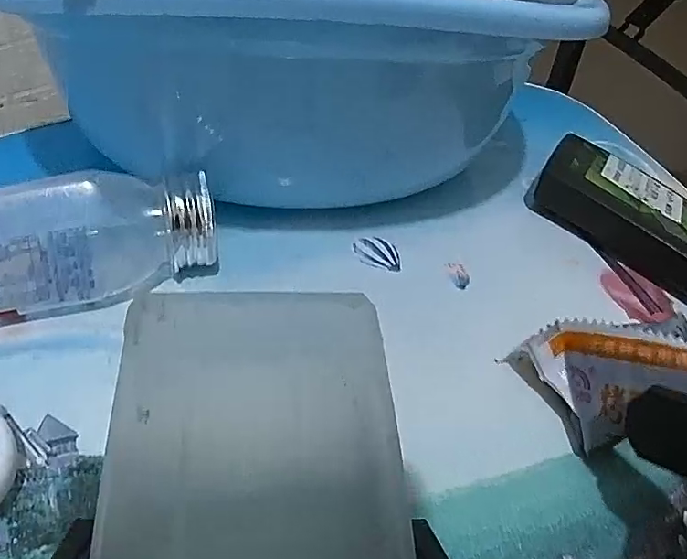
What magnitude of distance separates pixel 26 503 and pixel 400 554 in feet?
0.299

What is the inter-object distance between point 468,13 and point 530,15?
22 millimetres

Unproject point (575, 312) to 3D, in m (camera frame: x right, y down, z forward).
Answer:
(0.084, 0.009, 0.192)

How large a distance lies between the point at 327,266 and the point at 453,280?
0.044 metres

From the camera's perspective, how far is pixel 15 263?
14.1cm

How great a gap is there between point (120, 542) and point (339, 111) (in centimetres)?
12.5

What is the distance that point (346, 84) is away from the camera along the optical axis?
0.149m

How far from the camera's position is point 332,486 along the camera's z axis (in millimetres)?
98

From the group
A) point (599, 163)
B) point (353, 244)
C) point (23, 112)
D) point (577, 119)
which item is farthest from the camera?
point (23, 112)

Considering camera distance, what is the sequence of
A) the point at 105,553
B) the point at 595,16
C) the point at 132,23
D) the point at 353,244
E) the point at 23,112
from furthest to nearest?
the point at 23,112, the point at 353,244, the point at 595,16, the point at 132,23, the point at 105,553

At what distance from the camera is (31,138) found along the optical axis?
0.785 ft

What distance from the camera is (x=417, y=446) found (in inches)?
5.60

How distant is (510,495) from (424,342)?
0.054 metres

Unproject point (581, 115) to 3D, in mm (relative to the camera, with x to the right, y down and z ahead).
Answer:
(158, -112, 337)

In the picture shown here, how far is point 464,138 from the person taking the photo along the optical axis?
0.193m

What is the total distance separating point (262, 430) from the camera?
10.4 centimetres

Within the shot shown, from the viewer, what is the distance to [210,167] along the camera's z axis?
174 mm

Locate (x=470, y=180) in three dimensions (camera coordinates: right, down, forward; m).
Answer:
(0.057, -0.045, 0.244)

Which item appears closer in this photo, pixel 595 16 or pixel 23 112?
pixel 595 16

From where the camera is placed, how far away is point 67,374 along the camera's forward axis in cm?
14.3

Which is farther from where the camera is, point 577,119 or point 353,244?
point 577,119

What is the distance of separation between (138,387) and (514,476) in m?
0.099

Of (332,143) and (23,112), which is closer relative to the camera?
(332,143)
